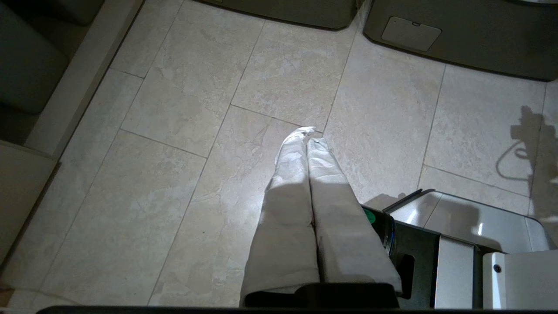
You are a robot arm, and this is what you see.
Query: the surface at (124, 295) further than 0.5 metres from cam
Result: yes
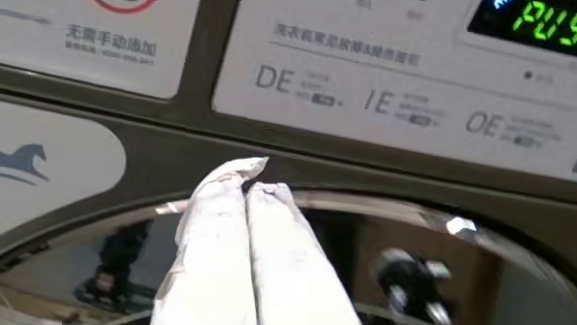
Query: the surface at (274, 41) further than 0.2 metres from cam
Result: yes
